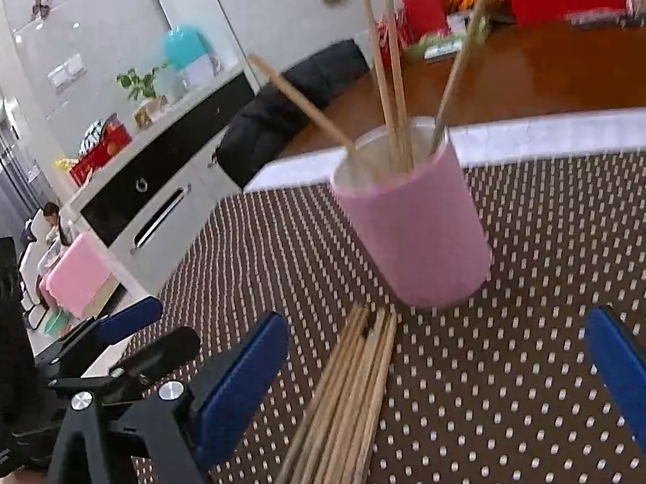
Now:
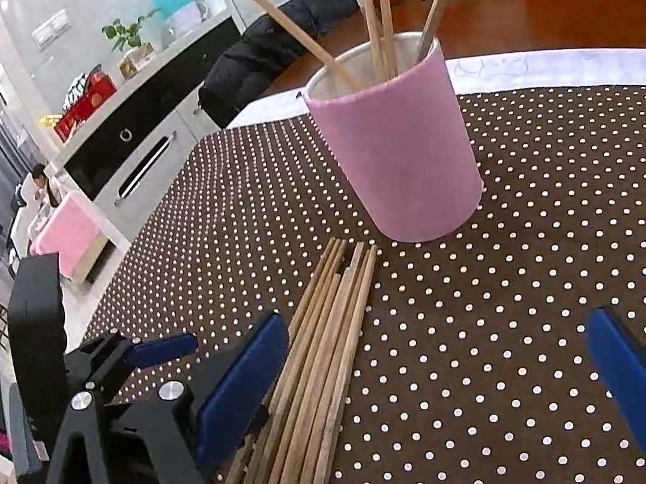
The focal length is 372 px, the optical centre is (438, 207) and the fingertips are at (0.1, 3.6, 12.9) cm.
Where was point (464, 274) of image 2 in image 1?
[477, 338]
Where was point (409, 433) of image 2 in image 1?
[430, 474]
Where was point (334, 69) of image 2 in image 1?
[354, 156]
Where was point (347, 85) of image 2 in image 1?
[367, 172]
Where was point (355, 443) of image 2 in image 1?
out of view
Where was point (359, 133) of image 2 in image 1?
[379, 217]
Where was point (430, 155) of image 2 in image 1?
[443, 234]
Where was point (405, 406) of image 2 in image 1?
[426, 452]
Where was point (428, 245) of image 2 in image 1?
[443, 312]
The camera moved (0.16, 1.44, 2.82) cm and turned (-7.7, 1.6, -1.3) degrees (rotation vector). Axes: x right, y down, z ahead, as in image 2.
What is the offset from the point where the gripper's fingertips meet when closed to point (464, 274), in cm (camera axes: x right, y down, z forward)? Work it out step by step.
Same point in image 1: (477, 338)
Lens distortion: too large to triangulate
Depth: about 20.9 cm
Right of the camera = (x - centre x) * depth / focal length = (464 - 438) * 20.9 / 372 = 1.5 cm
Down from the camera = (y - centre y) * depth / focal length = (274 - 207) * 20.9 / 372 = 3.8 cm
Offset = (right, down, depth) - fingertips = (1.5, 3.8, 20.9) - (0.1, 3.6, 12.9) = (1.4, 0.2, 8.0) cm
Would closing now pinch that exact spot? no
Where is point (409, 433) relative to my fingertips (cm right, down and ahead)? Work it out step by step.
Same point in image 1: (430, 474)
Lens distortion: too large to triangulate
Depth: about 15.4 cm
Right of the camera: about -1.4 cm
Down from the camera: about 10.9 cm
Offset = (right, down, depth) - fingertips = (-1.4, 10.9, 15.4) - (0.1, 3.6, 12.9) = (-1.5, 7.3, 2.5) cm
Would closing now pinch that exact spot? no
